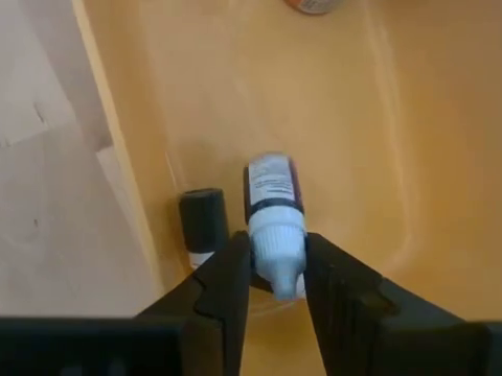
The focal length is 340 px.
Q1. When you look at this picture and think about how far things are from the camera, which would you say is nearer, the bottle at x=273, y=209 or the yellow tray at x=458, y=157?
A1. bottle

Q2. Jaw opening for the bottle at x=273, y=209? Give it in centimetres. Number only.
A2. 1.7

Q3. The bottle at x=273, y=209 is how far from the yellow tray at x=458, y=157? Give it in centimetres. Number only.
A3. 10.5

